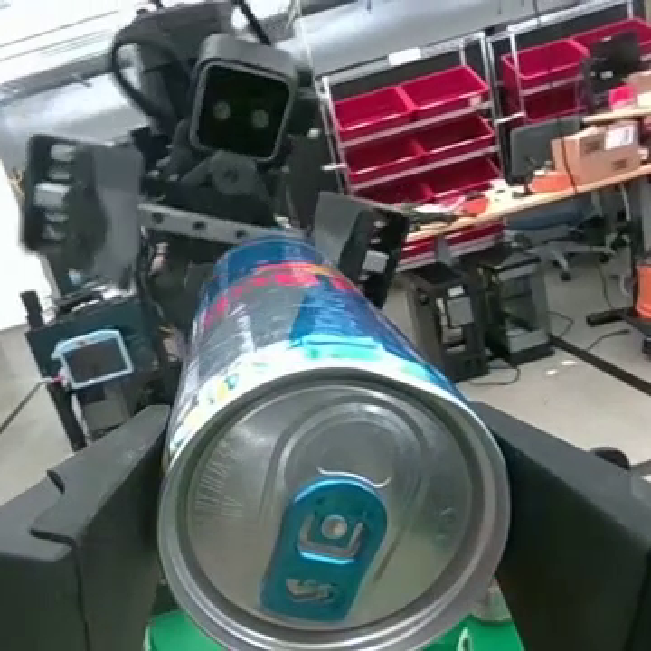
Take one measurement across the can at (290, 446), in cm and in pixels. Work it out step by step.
Physical size ≈ 5.0 cm
Endpoints: (170, 432), (504, 472)
Size in pixels = √((504 − 170)² + (472 − 432)²) = 336 px
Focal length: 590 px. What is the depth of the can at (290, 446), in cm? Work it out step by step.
Distance = focal length × physical size ÷ size in pixels = 590 × 5.0 ÷ 336 = 8.8 cm
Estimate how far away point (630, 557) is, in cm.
6.4
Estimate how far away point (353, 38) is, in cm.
456.4
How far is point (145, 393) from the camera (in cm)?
296.4
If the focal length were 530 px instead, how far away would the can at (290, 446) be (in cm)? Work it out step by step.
Distance = focal length × physical size ÷ size in pixels = 530 × 5.0 ÷ 336 = 7.9 cm
